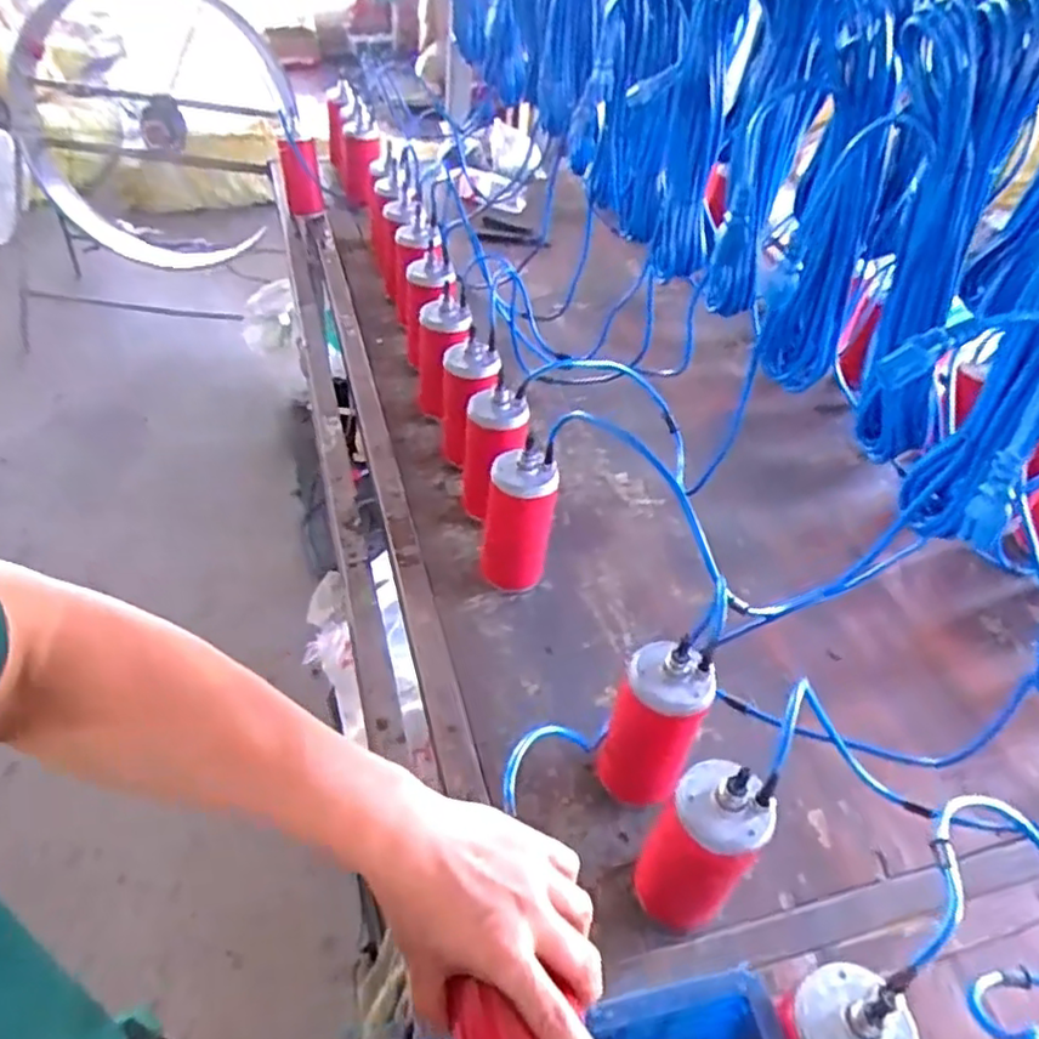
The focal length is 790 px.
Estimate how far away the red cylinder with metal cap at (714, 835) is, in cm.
66.2
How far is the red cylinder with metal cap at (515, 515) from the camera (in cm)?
93.7
